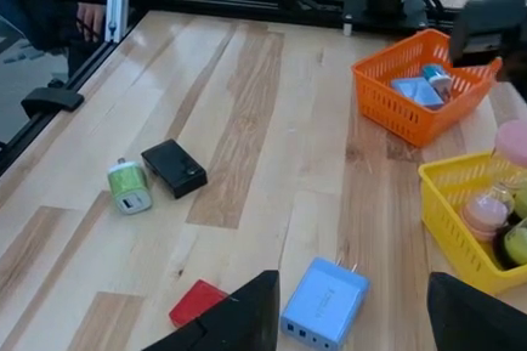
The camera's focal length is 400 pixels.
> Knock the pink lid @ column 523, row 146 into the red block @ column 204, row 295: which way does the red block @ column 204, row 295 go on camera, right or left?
left
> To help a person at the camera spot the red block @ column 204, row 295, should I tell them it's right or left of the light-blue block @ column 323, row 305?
left
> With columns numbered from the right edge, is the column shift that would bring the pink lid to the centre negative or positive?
positive
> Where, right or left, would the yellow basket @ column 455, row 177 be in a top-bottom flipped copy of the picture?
right
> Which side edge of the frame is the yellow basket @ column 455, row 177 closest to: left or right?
right
